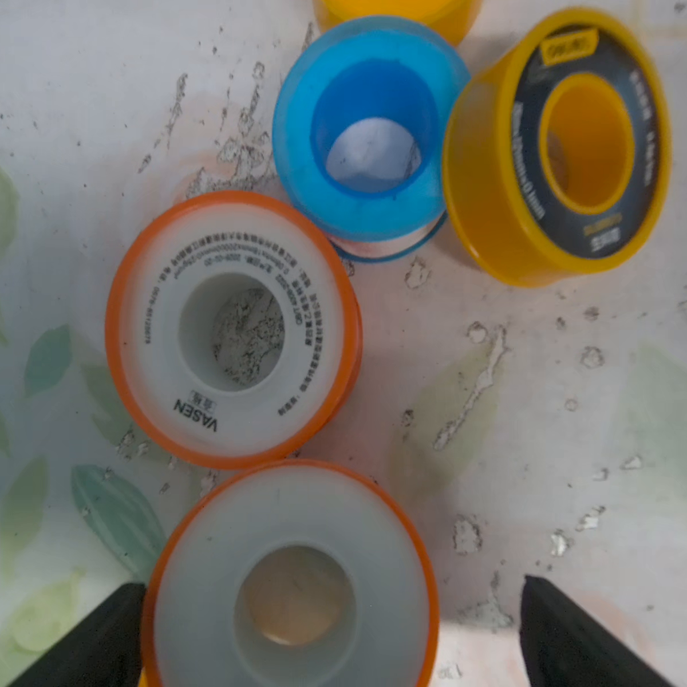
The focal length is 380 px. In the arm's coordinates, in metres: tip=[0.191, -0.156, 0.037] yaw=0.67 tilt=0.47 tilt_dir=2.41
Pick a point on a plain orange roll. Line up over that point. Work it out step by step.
Plain orange roll: at (291, 589)
Spot straight below the gripper: (339, 533)
Offset right in the picture ≈ -0.016 m
Offset up in the picture ≈ -0.017 m
Picture right, in the arm's axes = (cos(yaw), sin(yaw)) = (cos(0.67), sin(0.67)) = (0.784, 0.621)
Picture up, in the arm's axes = (-sin(yaw), cos(yaw)) = (-0.621, 0.784)
Move = offset right · picture right + offset up · picture up = -0.016 · (0.784, 0.621) + (-0.017) · (-0.621, 0.784) = (-0.002, -0.023) m
New position = tip + move = (0.191, -0.156) + (-0.002, -0.023) = (0.189, -0.179) m
Length of the move = √((-0.002)² + (-0.023)²) = 0.023 m
Lined up before moving (within 0.02 m)? 0.023 ≥ 0.02, so no
